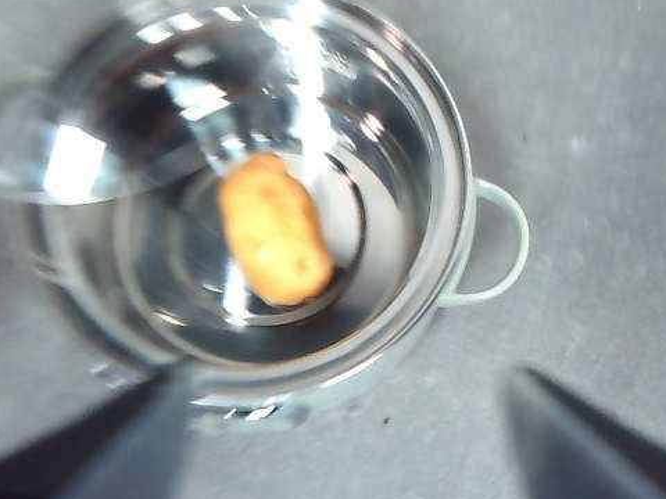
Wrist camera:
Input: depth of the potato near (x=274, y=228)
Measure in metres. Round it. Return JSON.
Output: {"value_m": 0.35}
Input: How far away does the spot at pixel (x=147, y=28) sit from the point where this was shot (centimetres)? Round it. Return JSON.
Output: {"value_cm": 36}
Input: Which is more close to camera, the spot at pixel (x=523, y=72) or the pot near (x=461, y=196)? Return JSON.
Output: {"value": "pot near (x=461, y=196)"}
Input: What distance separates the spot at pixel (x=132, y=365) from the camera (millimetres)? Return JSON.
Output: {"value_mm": 318}
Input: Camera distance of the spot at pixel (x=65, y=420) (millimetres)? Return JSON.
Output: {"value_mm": 430}
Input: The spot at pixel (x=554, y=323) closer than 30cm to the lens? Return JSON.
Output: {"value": false}
